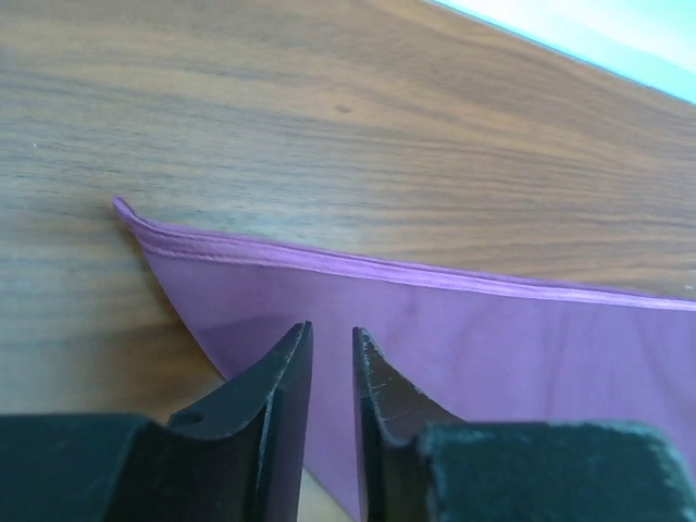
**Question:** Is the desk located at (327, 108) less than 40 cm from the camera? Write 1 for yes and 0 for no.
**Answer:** 1

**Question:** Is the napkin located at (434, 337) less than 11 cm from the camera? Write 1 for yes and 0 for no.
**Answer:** 0

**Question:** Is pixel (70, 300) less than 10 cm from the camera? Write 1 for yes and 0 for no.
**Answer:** 0

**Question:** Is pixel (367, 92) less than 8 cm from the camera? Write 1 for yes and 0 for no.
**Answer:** 0

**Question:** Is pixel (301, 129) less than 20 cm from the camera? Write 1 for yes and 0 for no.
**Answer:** 1

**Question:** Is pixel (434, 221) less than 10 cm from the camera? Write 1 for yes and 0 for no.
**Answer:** 0

